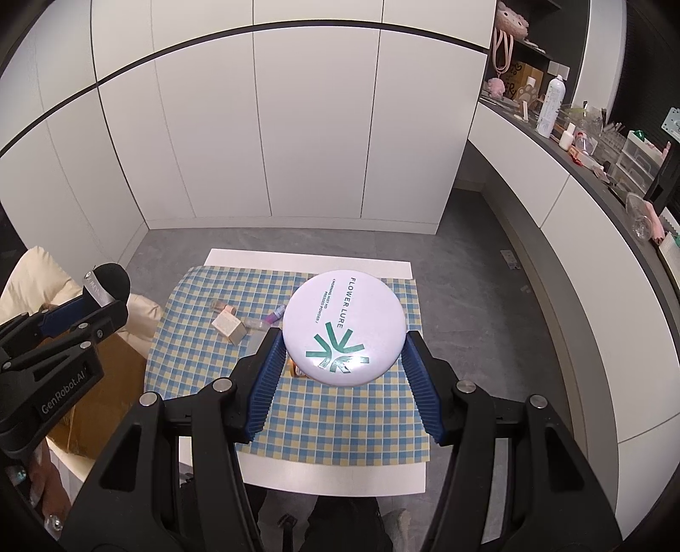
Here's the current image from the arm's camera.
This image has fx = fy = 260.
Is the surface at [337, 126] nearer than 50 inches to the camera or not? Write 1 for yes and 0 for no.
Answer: 1
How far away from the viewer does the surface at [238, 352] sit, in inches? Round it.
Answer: 19 inches
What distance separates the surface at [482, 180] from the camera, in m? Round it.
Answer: 1.74 meters
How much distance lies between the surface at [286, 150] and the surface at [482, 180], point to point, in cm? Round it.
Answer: 150 centimeters
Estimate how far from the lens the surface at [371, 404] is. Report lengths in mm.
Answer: 441 millimeters
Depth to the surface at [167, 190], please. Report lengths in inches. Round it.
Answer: 46 inches
